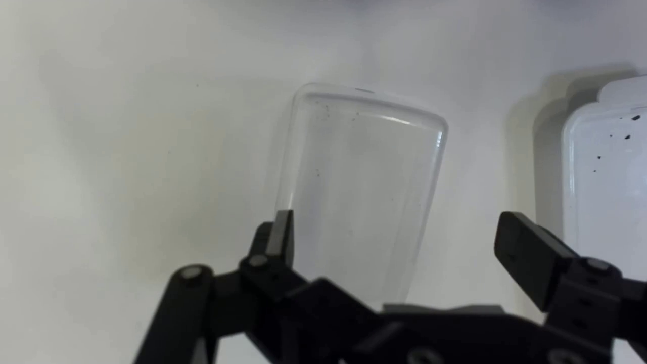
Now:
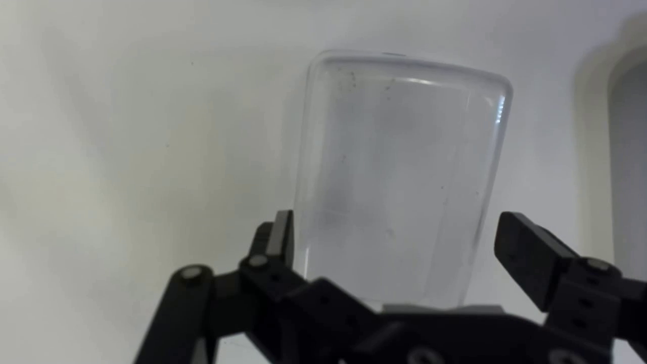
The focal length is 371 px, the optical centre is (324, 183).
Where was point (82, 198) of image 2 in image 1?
[85, 197]
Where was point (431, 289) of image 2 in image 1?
[387, 292]
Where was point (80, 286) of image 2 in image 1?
[74, 277]
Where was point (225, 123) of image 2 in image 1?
[218, 139]
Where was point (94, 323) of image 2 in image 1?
[84, 311]
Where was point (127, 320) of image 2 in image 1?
[115, 310]
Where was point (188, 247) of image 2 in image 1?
[177, 245]
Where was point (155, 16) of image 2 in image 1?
[166, 46]
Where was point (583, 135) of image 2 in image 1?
[514, 167]
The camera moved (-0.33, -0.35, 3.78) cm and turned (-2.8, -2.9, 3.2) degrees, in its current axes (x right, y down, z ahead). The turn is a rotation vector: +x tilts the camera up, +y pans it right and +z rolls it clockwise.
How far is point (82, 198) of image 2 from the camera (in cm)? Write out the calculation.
Match in image 1: (85, 197)
Lens distortion: small
Without the rotation = (85, 197) rotated by (2.8, 2.9, -3.2) degrees = (112, 191)
Parallax in x = 112 - 82 = 30 px
Pixels from centre = 112 - 324 = -212 px
Depth = (focal length × move right - pixels from centre × move ahead) / parallax = (371 × (-0.33) - (-212) × 3.78) / 30 = (-122.43 - (-801.36)) / 30 = 678.93 / 30 = 22.6 cm
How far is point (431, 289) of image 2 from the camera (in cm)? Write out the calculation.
Match in image 1: (387, 292)
Lens distortion: small
Without the rotation = (387, 292) rotated by (2.8, 2.9, -3.2) degrees = (411, 269)
Parallax in x = 411 - 431 = -20 px
Pixels from centre = 411 - 324 = 87 px
Depth = (focal length × move right - pixels from centre × move ahead) / parallax = (371 × (-0.33) - 87 × 3.78) / (-20) = (-122.43 - 328.86) / (-20) = -451.29 / (-20) = 22.6 cm
